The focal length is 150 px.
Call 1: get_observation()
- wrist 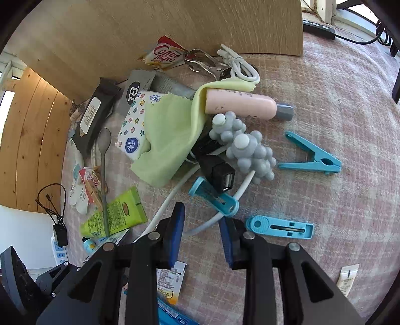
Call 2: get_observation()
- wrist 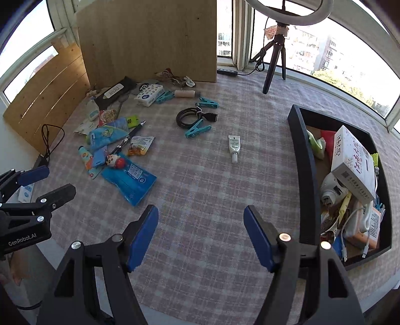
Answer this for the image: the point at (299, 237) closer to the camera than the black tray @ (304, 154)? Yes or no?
Yes
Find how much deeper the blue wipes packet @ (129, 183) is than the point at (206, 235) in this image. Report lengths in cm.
About 4.4 cm
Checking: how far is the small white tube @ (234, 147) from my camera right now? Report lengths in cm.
About 27.9 cm
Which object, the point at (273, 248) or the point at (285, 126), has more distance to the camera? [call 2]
The point at (285, 126)
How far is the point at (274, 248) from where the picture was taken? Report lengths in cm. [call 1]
About 6.7 cm
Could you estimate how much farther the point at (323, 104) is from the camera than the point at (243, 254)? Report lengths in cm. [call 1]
About 3.0 cm
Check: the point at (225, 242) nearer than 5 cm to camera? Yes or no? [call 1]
No
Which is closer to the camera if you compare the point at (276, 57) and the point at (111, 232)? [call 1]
The point at (276, 57)
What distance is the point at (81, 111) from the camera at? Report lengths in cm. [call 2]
About 41.8 cm
